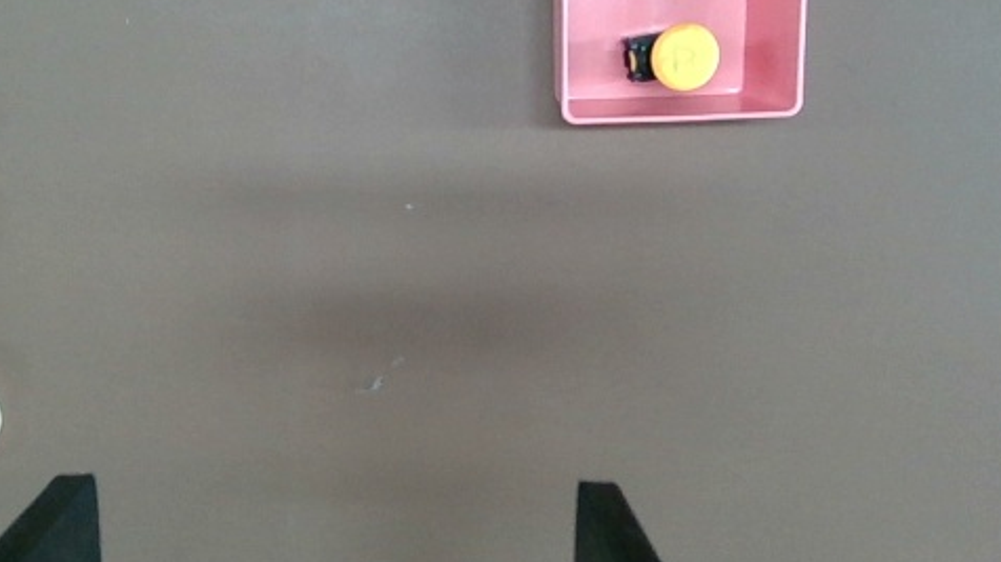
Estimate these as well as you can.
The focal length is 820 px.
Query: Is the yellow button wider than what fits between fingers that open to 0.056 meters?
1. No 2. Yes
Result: 1. No
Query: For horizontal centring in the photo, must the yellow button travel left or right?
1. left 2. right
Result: 1. left
